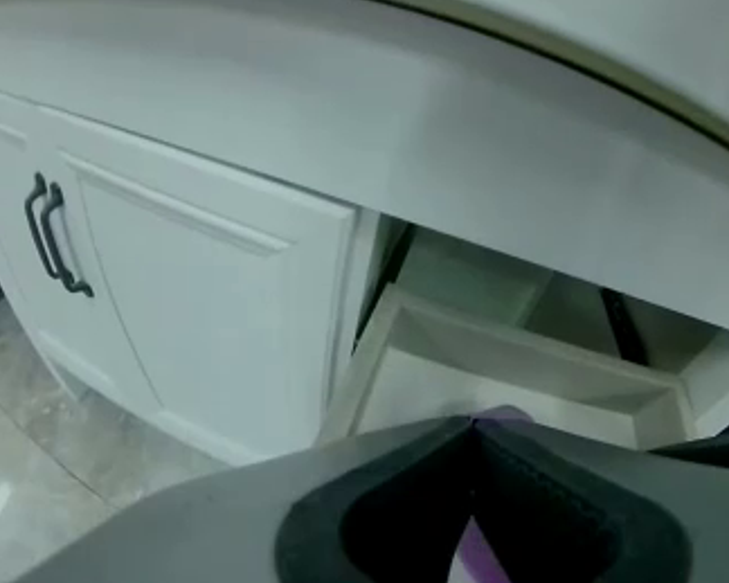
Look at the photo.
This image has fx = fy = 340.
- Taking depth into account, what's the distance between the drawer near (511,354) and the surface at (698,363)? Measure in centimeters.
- My estimate is 16.9 centimeters.
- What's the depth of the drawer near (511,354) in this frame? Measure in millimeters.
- About 228 millimeters.
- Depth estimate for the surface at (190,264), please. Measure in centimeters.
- About 23.9 centimeters from the camera.
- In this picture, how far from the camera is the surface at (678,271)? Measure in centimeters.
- Estimated at 12.3 centimeters.
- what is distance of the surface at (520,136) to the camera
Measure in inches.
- Looks like 4.6 inches.
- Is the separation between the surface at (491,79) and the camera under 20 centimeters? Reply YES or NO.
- YES
